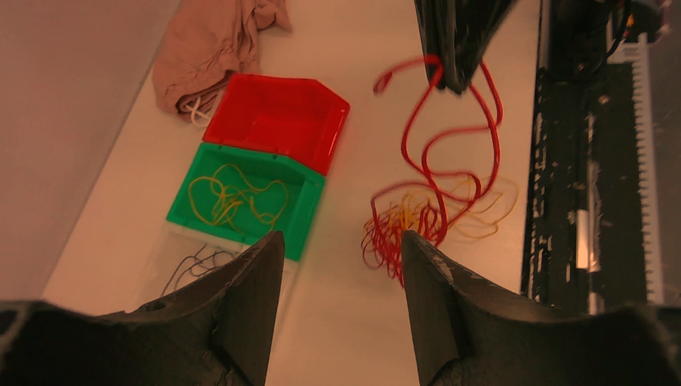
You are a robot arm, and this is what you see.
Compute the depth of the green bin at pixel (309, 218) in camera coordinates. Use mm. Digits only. 463
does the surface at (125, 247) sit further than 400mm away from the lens yep
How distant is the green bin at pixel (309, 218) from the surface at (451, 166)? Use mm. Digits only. 205
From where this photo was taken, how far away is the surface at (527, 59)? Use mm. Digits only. 504
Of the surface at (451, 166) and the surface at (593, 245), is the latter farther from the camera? nope
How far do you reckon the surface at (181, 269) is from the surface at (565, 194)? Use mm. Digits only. 530
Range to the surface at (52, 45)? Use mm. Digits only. 553
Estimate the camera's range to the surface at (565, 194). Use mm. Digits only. 424
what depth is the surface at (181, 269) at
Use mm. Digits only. 507
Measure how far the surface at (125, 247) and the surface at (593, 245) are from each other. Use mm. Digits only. 659
